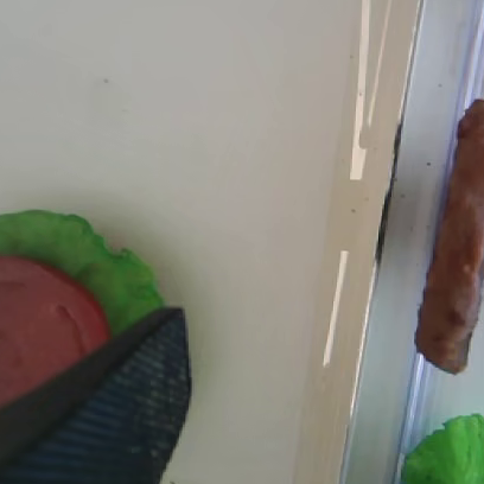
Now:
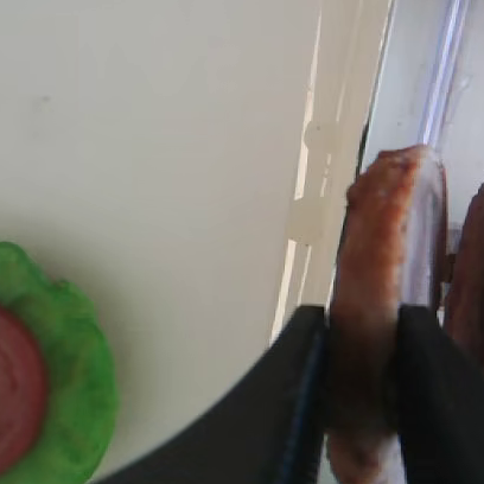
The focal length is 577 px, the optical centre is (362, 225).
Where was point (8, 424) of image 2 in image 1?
hidden
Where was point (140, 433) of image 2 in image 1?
[201, 399]
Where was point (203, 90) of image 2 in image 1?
[247, 63]
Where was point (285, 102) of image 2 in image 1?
[326, 70]
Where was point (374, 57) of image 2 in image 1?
[412, 19]
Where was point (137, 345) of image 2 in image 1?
[194, 314]
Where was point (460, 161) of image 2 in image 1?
out of view
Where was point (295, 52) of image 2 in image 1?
[334, 20]
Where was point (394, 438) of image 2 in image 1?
moved
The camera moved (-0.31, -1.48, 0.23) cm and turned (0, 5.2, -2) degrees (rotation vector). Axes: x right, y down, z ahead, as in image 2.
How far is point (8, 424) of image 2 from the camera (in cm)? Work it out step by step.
In image 1: hidden, so can't triangulate
Estimated depth ≈ 22.5 cm
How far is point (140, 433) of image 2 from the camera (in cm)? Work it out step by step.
In image 1: (201, 399)
Lens distortion: small
Without the rotation = (201, 399) rotated by (0, -5.2, 2) degrees = (137, 398)
Disparity in y = 398 - 433 = -35 px
Pixels from centre = 398 - 225 = 173 px
Depth = (focal length × move down - pixels from centre × move ahead) / disparity = (577 × (-1.48) - 173 × 0.23) / (-35) = (-853.96 - 39.79) / (-35) = -893.75 / (-35) = 25.5 cm
